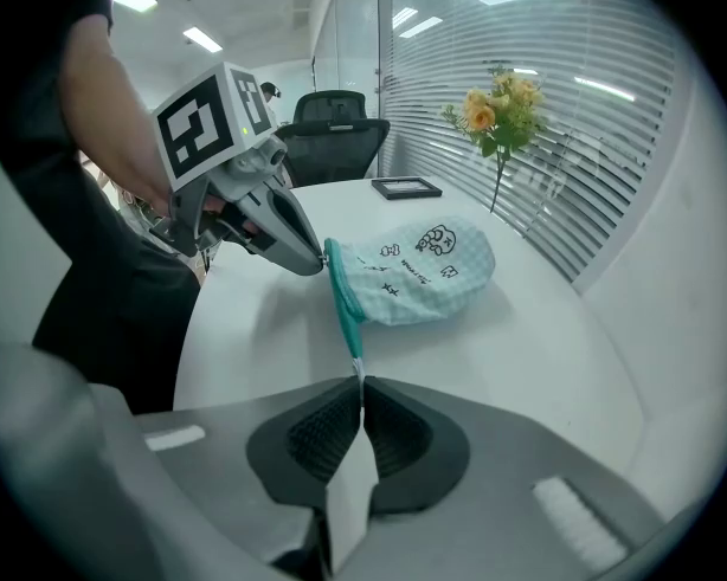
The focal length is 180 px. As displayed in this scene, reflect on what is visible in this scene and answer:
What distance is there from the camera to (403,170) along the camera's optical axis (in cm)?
75.8

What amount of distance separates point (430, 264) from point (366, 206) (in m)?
0.24

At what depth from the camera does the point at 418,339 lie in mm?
179

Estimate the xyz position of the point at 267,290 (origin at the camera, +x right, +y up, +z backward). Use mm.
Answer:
(-128, 0, -222)

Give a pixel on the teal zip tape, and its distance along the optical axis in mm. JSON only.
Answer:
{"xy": [345, 304], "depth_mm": 152}

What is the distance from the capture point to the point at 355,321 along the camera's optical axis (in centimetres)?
15.1

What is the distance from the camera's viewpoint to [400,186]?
0.43 m

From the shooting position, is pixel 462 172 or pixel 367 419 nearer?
pixel 367 419

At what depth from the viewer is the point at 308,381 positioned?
15.3 cm

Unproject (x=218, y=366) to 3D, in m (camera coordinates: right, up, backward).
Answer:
(-0.156, -0.082, -0.155)

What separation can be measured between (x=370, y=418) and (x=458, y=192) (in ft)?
1.89

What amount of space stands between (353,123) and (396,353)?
2.760ft

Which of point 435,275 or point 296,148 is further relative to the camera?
point 296,148

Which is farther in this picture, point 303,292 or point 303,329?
point 303,292

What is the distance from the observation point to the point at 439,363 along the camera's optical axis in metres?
0.16

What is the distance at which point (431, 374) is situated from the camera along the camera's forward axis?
6.13 inches

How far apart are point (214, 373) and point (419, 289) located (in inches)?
9.05

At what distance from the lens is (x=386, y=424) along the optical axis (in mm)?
80
